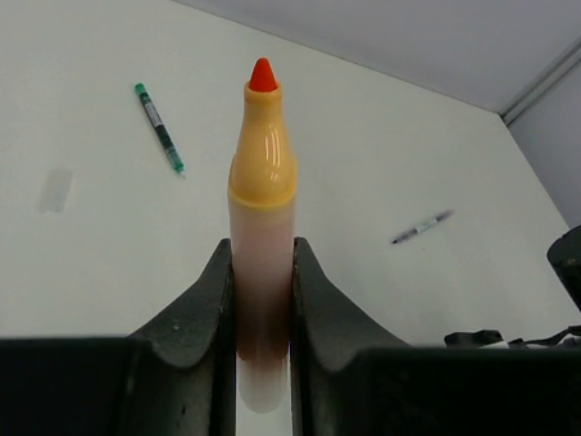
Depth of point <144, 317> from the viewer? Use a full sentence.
The distance between the lens and point <144, 317> is 37.5 centimeters.

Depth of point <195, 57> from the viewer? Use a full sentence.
The distance between the lens and point <195, 57> is 60.2 centimeters.

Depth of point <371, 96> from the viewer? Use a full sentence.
The distance between the lens and point <371, 96> is 75.9 centimeters.

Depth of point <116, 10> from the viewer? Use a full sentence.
The distance between the lens and point <116, 10> is 58.0 centimeters.

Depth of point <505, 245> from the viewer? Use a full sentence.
The distance between the lens and point <505, 245> is 69.1 centimeters.

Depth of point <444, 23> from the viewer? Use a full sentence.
The distance between the lens and point <444, 23> is 81.0 centimeters.

